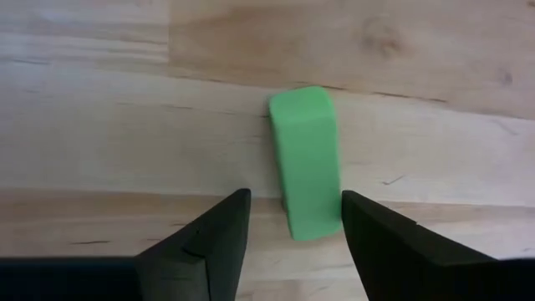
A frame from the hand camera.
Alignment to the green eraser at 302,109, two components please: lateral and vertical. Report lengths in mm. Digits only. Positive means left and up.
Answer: [+0, +39]
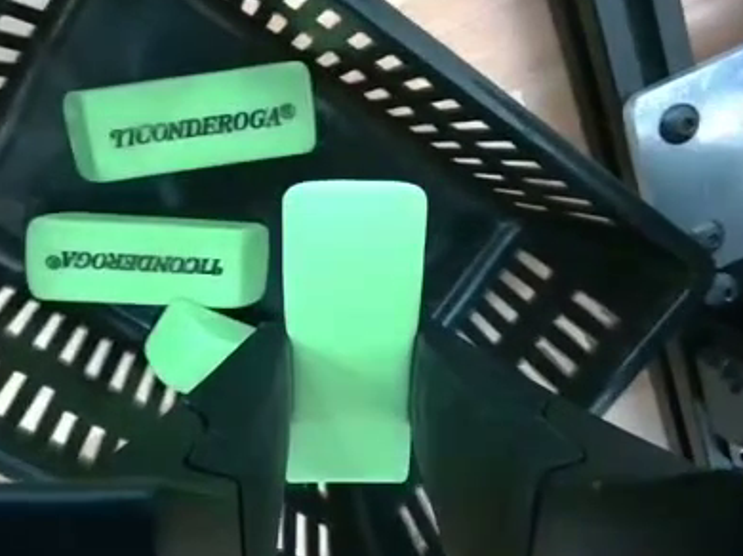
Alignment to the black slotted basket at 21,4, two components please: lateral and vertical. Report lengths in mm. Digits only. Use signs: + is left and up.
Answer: [+69, +58]
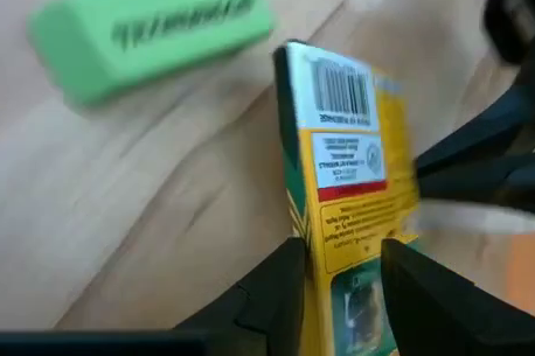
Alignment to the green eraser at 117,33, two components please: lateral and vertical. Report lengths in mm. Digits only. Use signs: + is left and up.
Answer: [+53, +59]
